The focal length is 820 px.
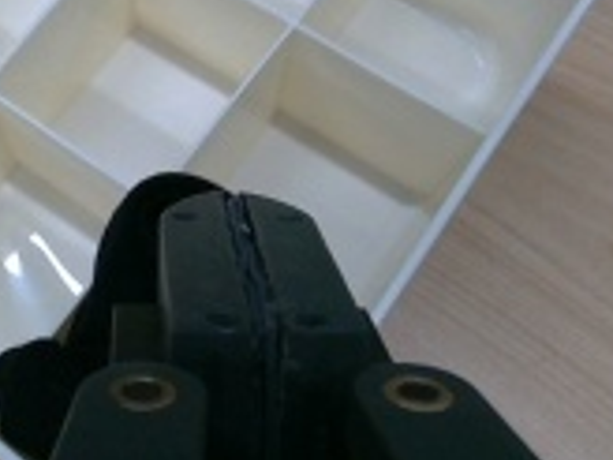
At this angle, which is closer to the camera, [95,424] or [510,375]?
[95,424]

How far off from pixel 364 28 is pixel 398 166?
0.055 meters

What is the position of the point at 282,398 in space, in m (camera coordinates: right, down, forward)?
(-0.003, 0.016, 0.079)

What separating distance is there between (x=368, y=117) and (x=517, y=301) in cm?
7.0

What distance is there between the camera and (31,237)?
0.785ft

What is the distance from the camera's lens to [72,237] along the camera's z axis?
0.789 feet

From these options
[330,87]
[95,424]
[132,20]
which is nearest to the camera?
[95,424]

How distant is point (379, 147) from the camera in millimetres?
247

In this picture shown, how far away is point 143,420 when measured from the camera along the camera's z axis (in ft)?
0.217

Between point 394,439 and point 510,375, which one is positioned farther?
point 510,375

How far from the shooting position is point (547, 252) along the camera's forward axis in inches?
10.20

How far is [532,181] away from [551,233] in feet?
0.057

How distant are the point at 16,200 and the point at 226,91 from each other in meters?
0.076

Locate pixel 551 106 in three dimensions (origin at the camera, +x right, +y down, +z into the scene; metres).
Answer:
(0.076, -0.040, 0.277)

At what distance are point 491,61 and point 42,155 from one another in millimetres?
146

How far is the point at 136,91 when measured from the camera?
260 millimetres

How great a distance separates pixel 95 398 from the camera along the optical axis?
0.068 metres

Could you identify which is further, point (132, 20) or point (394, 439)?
point (132, 20)

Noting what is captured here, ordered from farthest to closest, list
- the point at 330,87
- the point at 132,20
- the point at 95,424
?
the point at 132,20
the point at 330,87
the point at 95,424

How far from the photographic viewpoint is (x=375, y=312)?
6.54 inches

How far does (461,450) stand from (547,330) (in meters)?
0.192

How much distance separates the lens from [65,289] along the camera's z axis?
0.772ft

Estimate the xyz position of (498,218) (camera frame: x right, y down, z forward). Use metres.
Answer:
(0.057, -0.004, 0.261)
